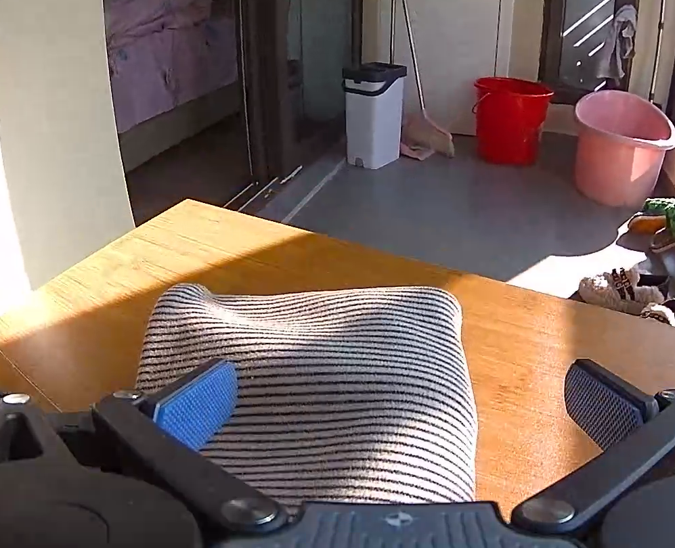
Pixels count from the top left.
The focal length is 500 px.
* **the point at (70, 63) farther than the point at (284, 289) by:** 32.0 cm.
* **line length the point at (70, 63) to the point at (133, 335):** 61.9 cm.
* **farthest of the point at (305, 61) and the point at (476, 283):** The point at (305, 61).
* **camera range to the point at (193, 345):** 23.2 cm.
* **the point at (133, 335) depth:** 35.3 cm.
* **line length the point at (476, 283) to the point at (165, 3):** 182.9 cm.
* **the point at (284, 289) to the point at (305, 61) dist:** 191.5 cm.
